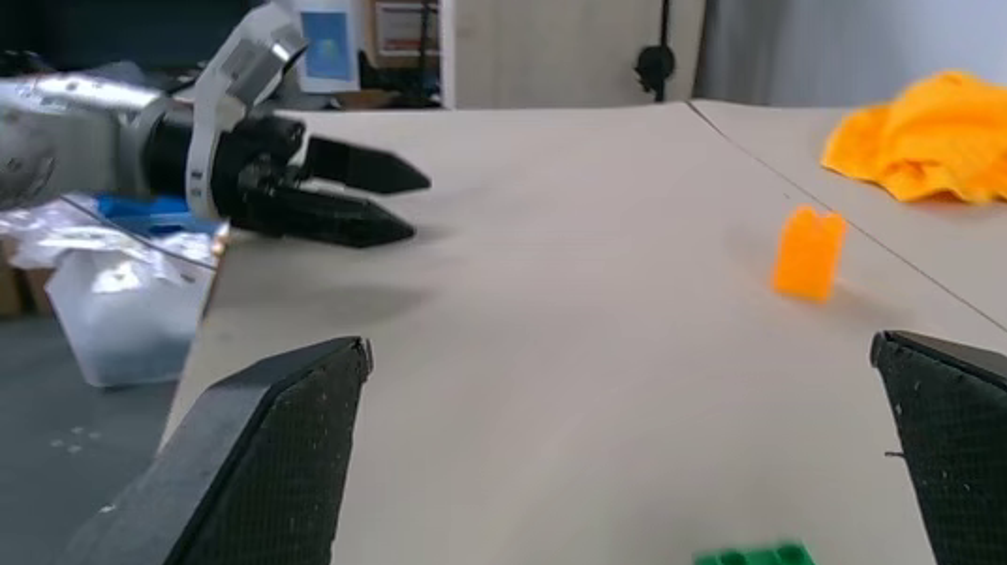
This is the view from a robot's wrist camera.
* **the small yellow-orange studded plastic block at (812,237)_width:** 1.2 inches.
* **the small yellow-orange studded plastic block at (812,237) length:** 1.8 inches.
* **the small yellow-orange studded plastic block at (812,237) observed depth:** 15.5 inches.
